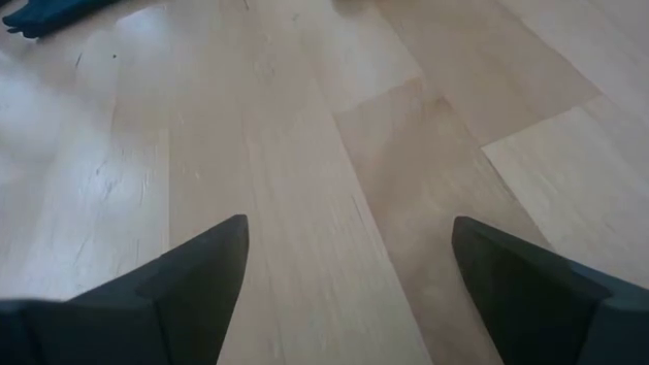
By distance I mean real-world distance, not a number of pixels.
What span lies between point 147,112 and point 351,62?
13.7 cm

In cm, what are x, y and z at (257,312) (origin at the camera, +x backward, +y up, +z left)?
(-12.5, -4.8, 2.5)

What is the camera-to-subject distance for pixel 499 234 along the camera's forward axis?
0.089 meters

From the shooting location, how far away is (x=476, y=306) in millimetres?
102

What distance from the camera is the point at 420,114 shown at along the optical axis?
143 mm

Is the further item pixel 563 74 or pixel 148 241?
pixel 148 241

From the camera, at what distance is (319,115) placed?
0.536ft

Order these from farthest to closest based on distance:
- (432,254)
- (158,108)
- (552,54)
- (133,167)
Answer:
(158,108)
(133,167)
(552,54)
(432,254)

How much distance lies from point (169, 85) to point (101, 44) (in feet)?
0.436

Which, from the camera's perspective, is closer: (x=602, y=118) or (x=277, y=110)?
(x=602, y=118)

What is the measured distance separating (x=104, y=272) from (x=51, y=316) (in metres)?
0.145

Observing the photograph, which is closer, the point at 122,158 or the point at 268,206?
the point at 268,206

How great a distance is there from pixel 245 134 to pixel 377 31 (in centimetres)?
8.9

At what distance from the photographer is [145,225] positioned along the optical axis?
16.7 cm

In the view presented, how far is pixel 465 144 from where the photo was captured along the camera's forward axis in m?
0.129

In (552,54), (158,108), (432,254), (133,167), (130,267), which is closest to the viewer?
(432,254)

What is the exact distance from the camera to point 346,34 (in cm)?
18.7

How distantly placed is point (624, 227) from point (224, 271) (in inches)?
4.53

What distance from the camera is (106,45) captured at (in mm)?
291

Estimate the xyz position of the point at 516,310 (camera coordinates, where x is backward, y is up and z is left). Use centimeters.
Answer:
(-7.7, -3.0, -4.4)

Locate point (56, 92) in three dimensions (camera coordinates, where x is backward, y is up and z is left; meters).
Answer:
(-0.279, 0.076, 0.225)

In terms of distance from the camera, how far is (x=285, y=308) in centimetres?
12.2
